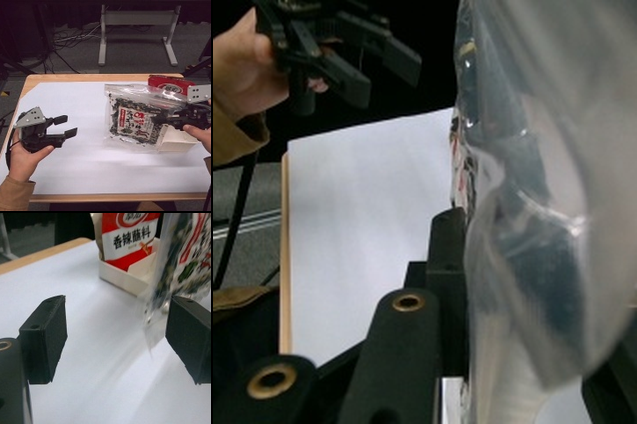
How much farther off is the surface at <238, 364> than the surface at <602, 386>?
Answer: Along the optical axis, the surface at <238, 364> is offset behind the surface at <602, 386> by 15.5 inches.
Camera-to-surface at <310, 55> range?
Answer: Judging by eye, the surface at <310, 55> is 11.2 inches from the camera.
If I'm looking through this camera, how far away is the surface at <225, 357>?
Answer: The distance between the lens and the surface at <225, 357> is 18.2 inches.
